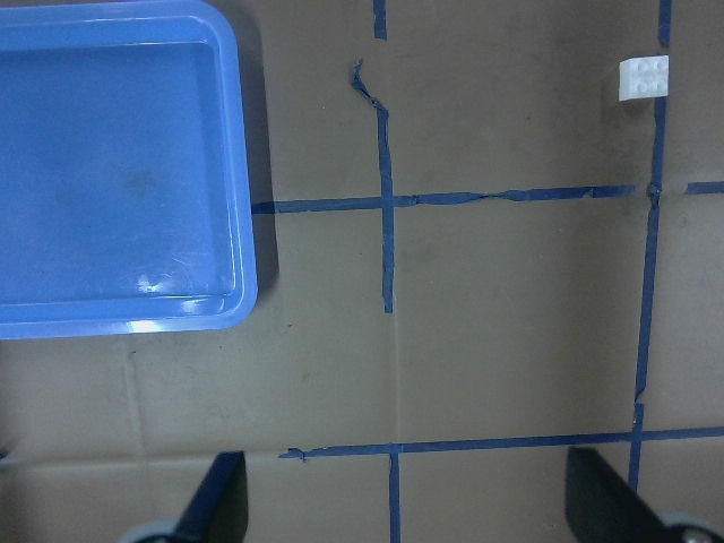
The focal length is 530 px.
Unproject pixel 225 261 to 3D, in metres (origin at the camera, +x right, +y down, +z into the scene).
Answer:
(-0.125, -0.009, 0.475)

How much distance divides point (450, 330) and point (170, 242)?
267mm

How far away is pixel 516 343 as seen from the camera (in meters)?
0.494

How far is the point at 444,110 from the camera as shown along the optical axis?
1.473 feet

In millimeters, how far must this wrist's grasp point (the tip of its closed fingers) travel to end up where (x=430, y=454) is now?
381

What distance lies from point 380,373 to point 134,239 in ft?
0.840

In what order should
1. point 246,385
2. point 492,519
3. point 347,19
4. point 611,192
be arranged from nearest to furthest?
point 347,19
point 611,192
point 246,385
point 492,519

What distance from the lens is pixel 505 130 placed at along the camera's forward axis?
0.453 metres

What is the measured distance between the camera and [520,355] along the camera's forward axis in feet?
1.628

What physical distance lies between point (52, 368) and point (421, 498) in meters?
0.378

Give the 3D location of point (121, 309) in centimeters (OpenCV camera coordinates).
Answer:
(-22.0, 3.4, 47.7)

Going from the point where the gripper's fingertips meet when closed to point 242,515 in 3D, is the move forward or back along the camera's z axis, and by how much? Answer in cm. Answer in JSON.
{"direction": "back", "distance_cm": 1.9}

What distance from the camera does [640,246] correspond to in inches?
18.74

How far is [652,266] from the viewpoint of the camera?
1.575 ft

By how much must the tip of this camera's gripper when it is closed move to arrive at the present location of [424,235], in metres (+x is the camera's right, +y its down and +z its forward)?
(0.042, -0.090, 0.311)

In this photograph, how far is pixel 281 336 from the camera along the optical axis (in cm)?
49.0

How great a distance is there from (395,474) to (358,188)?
0.928 feet

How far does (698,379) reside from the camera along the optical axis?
50.4cm

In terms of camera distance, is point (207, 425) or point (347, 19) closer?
point (347, 19)

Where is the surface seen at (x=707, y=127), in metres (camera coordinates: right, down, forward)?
(0.298, -0.126, 0.455)

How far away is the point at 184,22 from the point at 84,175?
16.0 cm

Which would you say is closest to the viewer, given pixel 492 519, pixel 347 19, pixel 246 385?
pixel 347 19

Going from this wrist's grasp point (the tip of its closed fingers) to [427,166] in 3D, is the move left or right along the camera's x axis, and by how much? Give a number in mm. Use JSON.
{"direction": "right", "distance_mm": 43}

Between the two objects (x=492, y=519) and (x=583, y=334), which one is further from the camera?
(x=492, y=519)

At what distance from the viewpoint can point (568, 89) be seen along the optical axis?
44.7 centimetres

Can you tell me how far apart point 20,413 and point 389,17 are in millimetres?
499

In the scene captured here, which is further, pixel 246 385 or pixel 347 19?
pixel 246 385
